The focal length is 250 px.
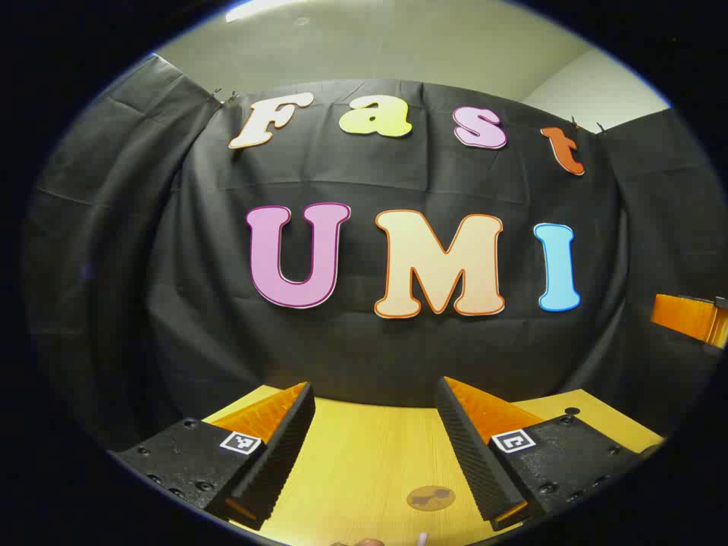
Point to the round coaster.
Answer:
[431, 497]

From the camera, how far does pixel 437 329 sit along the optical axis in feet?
1.939

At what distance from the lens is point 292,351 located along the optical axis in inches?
24.67

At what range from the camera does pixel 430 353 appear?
1.952ft

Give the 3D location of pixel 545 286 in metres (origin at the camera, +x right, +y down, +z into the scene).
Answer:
(0.519, 0.041, 0.553)

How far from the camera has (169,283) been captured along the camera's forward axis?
0.609m

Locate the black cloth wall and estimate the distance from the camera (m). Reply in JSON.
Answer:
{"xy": [377, 341], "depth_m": 0.607}

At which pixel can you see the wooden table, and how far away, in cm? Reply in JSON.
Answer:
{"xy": [377, 454], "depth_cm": 38.9}

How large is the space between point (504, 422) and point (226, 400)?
2.818 ft

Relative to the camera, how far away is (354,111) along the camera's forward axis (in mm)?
664

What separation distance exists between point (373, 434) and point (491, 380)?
14.67 inches

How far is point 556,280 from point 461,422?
2.286ft

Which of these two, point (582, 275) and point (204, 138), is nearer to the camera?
point (582, 275)

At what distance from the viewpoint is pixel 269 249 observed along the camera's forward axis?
2.028 feet

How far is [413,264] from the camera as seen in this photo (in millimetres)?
594

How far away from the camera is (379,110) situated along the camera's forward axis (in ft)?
2.151

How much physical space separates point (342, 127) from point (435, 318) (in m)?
0.727

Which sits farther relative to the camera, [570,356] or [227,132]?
[227,132]

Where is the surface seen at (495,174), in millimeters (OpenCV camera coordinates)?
(387, -336, 592)
